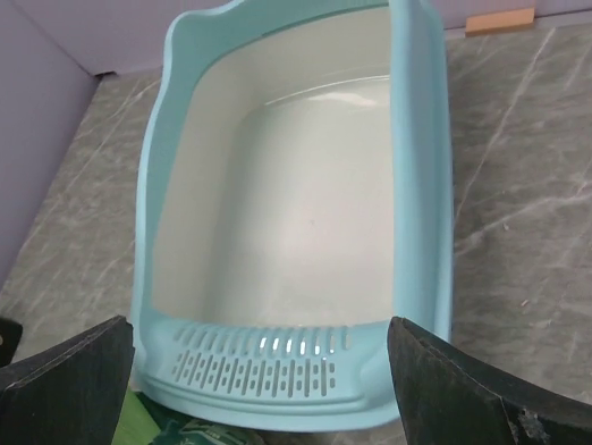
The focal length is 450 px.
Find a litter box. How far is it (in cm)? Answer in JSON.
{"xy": [295, 204], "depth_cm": 56.0}
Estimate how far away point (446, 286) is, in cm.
35.0
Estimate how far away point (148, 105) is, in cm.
78.8
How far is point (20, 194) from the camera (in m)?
0.824
